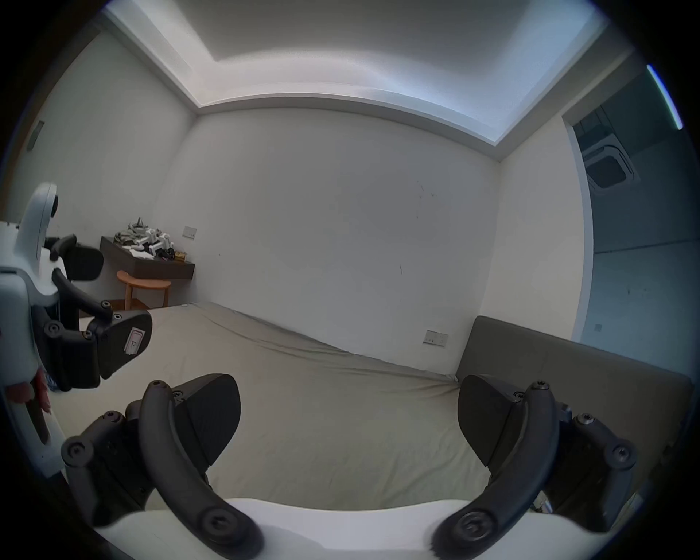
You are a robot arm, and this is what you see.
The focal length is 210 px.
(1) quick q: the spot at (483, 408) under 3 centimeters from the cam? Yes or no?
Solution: No.
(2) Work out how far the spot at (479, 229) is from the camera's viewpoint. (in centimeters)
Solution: 135.8 centimeters.
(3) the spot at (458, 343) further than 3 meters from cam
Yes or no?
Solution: No.
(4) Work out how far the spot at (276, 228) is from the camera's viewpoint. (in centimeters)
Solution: 142.1 centimeters.
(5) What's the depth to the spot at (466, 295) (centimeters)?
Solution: 136.1 centimeters.
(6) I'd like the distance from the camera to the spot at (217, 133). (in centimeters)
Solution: 145.4 centimeters.
